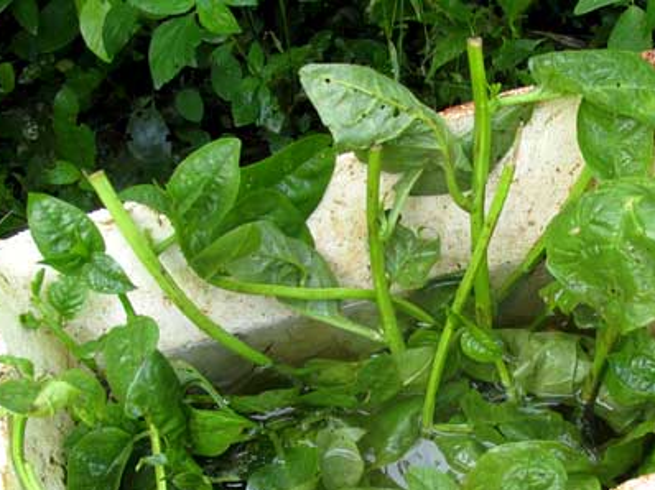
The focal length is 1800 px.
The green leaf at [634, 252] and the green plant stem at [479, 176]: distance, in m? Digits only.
0.16

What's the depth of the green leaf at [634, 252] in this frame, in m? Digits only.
1.07

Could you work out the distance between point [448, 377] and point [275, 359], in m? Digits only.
0.14

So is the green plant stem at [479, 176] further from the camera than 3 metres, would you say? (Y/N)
N

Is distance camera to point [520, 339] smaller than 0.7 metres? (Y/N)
N

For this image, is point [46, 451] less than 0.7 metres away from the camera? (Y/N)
N

